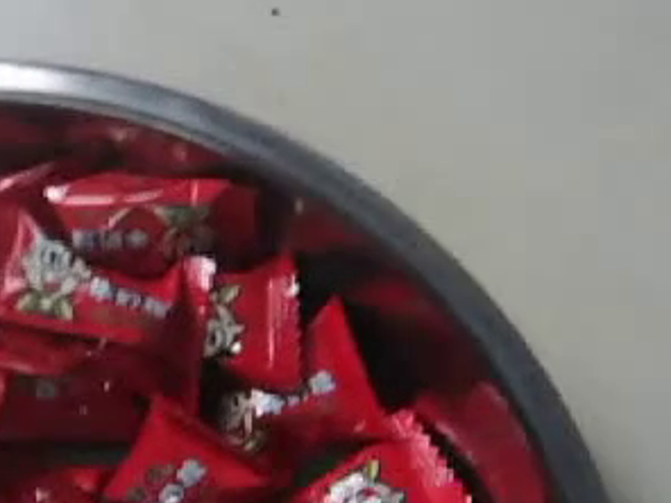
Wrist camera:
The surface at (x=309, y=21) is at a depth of 26 centimetres.
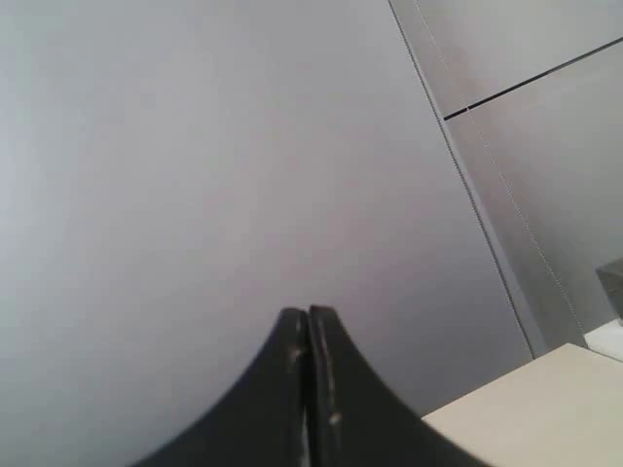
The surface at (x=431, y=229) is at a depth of 91 centimetres.
